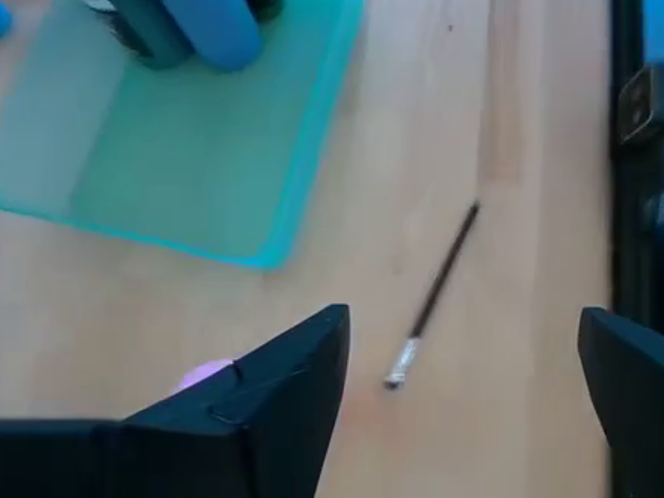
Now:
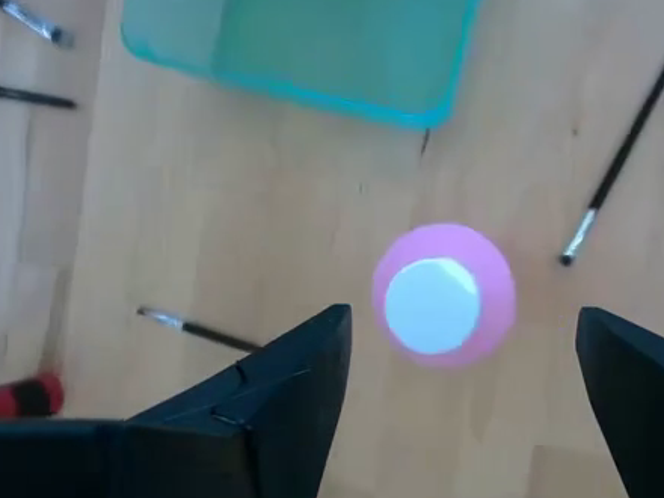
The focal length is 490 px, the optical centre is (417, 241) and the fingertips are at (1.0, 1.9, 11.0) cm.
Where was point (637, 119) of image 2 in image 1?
[447, 261]
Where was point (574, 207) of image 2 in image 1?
[397, 337]
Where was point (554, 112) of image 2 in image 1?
[379, 254]
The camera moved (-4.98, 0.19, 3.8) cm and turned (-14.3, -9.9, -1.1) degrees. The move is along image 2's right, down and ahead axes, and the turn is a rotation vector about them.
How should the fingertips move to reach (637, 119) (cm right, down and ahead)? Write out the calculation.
Match in image 1: (447, 261)
Lens distortion: small
Without the rotation = (447, 261) rotated by (14.3, 9.9, 1.1) degrees = (537, 137)
Parallax in x = 537 - 637 = -100 px
Pixels from centre = 537 - 417 = 120 px
Depth = (focal length * move right - pixels from centre * move ahead) / parallax = (490 * (-4.98) - 120 * 3.8) / (-100) = (-2440.2 - 456) / (-100) = -2896.2 / (-100) = 29.0 cm
Right of the camera = (x - centre x) * depth / focal length = (637 - 417) * 29.0 / 490 = 13.0 cm
Down from the camera = (y - centre y) * depth / focal length = (119 - 241) * 29.0 / 490 = -7.2 cm
From the fingertips = (right, down, depth) - fingertips = (13.0, -7.2, 29.0) - (1.0, 1.9, 11.0) = (12.0, -9.1, 18.0) cm
Is that point where the fingertips would close? no
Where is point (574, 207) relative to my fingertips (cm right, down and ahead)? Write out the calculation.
Match in image 1: (397, 337)
Lens distortion: small
Without the rotation = (397, 337) rotated by (14.3, 9.9, 1.1) degrees = (481, 214)
Parallax in x = 481 - 574 = -93 px
Pixels from centre = 481 - 417 = 64 px
Depth = (focal length * move right - pixels from centre * move ahead) / parallax = (490 * (-4.98) - 64 * 3.8) / (-93) = (-2440.2 - 243.2) / (-93) = -2683.4 / (-93) = 28.9 cm
Right of the camera = (x - centre x) * depth / focal length = (574 - 417) * 28.9 / 490 = 9.3 cm
Down from the camera = (y - centre y) * depth / focal length = (207 - 241) * 28.9 / 490 = -2.0 cm
From the fingertips = (right, down, depth) - fingertips = (9.3, -2.0, 28.9) - (1.0, 1.9, 11.0) = (8.3, -3.9, 17.9) cm
Is that point where the fingertips would close? no
